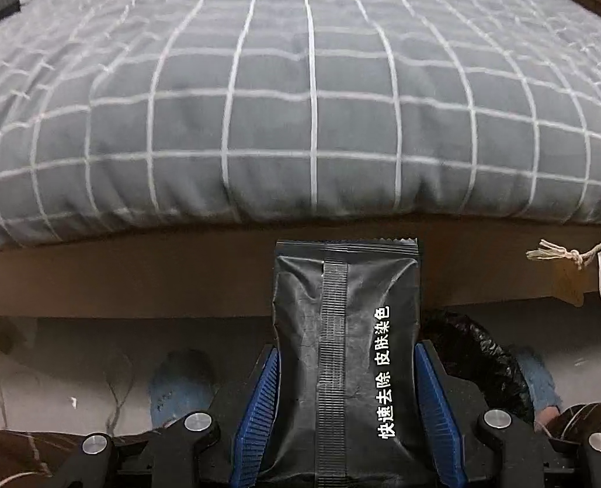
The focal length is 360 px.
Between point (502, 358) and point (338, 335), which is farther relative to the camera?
point (502, 358)

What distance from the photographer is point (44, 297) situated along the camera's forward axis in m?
0.351

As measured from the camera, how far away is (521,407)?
320mm

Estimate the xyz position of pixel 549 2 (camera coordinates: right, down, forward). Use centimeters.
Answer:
(42.3, -45.2, 41.9)

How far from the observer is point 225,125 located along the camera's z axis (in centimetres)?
19.3

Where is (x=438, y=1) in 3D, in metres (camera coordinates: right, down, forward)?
(0.135, -0.263, 0.299)

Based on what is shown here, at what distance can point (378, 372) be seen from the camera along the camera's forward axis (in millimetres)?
109

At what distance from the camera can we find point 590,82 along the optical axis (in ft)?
0.723

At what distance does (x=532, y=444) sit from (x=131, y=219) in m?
0.236

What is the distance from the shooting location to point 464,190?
8.03 inches

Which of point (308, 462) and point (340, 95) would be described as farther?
point (340, 95)

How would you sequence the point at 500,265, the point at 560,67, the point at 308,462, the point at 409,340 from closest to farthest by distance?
the point at 308,462, the point at 409,340, the point at 560,67, the point at 500,265

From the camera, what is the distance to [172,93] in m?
0.193

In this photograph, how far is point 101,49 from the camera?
228 millimetres

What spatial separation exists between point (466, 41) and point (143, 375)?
0.692 metres

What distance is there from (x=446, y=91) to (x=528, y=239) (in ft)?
0.550

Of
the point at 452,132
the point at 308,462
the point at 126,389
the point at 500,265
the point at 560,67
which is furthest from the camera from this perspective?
the point at 126,389

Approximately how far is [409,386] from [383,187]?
12.6 centimetres

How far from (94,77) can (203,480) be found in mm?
253

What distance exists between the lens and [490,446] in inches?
2.40

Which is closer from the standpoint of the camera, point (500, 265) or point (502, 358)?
point (500, 265)

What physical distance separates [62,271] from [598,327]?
996mm

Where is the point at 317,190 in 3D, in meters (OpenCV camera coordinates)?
(0.009, -0.030, 0.201)
